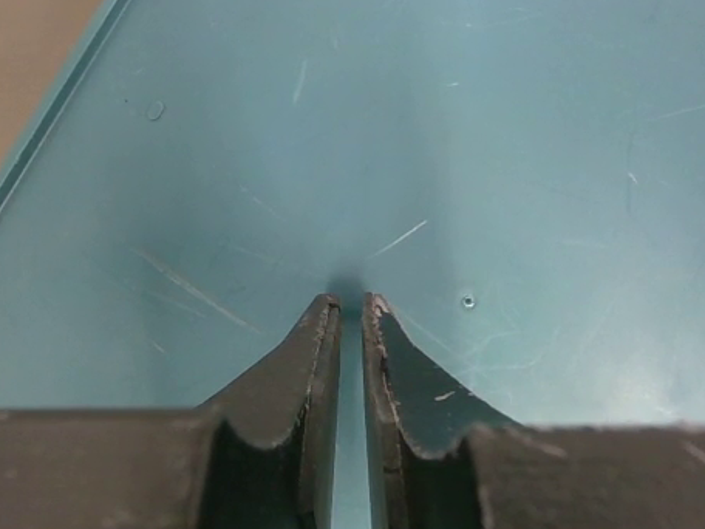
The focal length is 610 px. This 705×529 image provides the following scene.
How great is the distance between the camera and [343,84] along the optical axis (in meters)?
0.153

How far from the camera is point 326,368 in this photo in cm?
10.7

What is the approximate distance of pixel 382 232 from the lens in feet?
0.510

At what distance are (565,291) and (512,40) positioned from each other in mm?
66

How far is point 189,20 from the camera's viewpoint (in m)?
0.151

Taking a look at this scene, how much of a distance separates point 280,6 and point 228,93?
0.086 ft

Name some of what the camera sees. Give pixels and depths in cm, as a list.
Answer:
- teal box (540,92): 15.4 cm

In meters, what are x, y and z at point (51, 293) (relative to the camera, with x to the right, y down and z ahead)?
(-0.077, 0.007, 0.153)

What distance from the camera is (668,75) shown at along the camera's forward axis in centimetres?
15.4

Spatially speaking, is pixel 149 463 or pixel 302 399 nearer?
pixel 149 463

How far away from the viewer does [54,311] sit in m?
0.154

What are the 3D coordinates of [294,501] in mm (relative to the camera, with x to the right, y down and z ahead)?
(-6, 24, 63)

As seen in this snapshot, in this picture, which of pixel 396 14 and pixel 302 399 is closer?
pixel 302 399

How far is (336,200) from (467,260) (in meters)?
0.037

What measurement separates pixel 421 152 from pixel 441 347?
5.0 cm

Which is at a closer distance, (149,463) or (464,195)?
(149,463)

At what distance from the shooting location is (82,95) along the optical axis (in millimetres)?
151

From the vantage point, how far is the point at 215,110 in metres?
0.152
